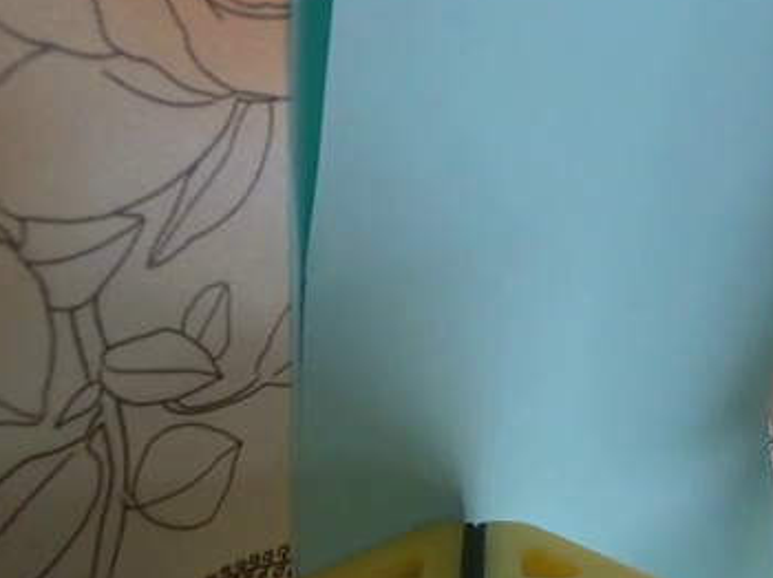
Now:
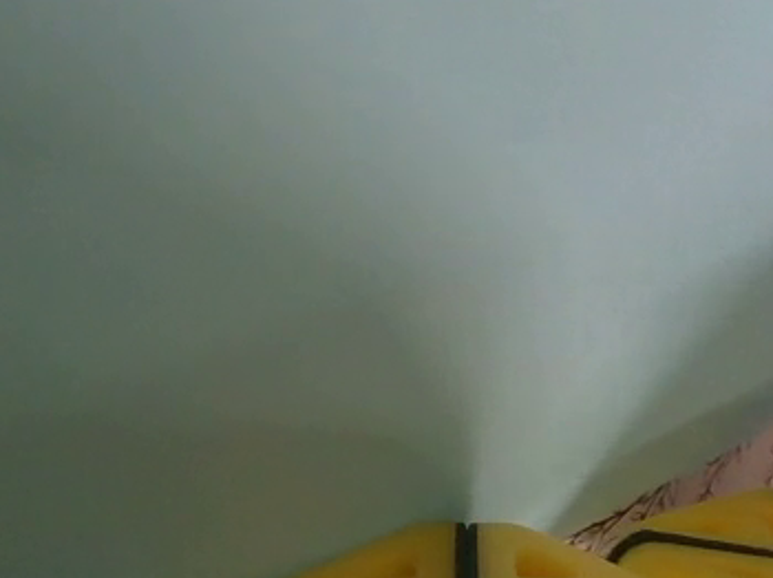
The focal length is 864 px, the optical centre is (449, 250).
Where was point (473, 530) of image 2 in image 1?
on the gripper
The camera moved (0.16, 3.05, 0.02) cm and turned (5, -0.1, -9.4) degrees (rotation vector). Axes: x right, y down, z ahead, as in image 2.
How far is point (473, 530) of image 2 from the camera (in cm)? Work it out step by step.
Match in image 1: it moves with the camera, so can't triangulate
Depth by eye ≈ 8.7 cm
